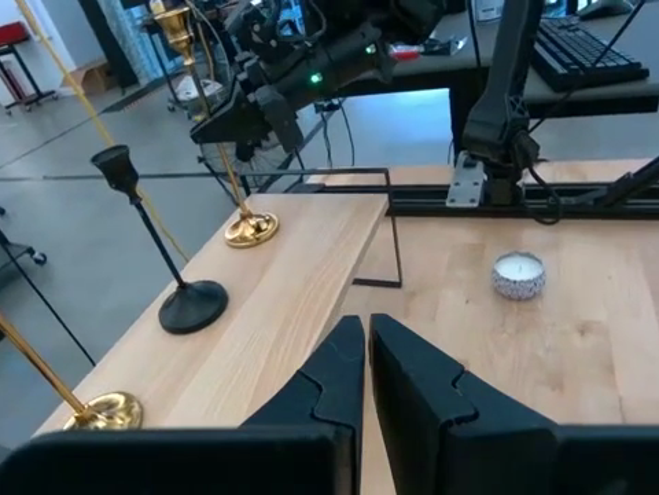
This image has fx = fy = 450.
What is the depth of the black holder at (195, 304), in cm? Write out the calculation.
Real span ≈ 17.5 cm
Edge pixels: (112, 146), (203, 328)
Span in pixels = √((203 - 112)² + (328 - 146)²) = 203 px
Depth = focal length × real span / span in pixels = 450 × 17.5 / 203 = 38.8 cm
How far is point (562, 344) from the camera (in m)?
0.488
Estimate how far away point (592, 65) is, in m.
0.848
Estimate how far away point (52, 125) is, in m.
5.297
